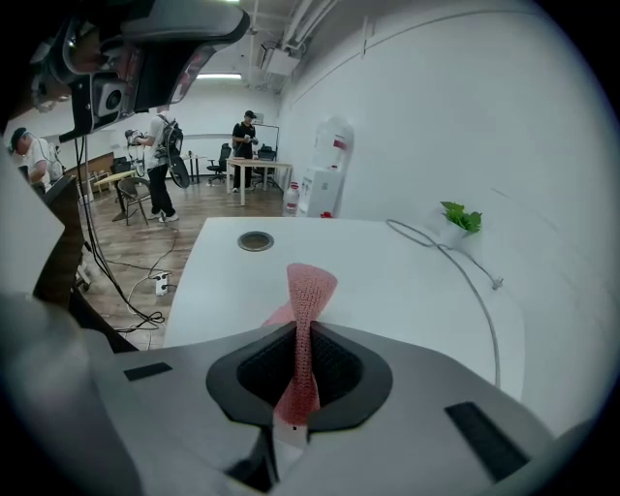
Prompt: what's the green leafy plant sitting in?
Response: The green leafy plant is in a small white pot.

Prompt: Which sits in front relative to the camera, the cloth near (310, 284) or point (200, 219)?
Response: the cloth near (310, 284)

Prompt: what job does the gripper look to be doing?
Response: picking up or handling a cloth

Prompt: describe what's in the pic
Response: A gripper holds a piece of pinkish-red fabric over a white table with a cable and a potted plant on it, while a few people stand around in the room behind.

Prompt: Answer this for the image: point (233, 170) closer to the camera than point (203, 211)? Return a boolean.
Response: false

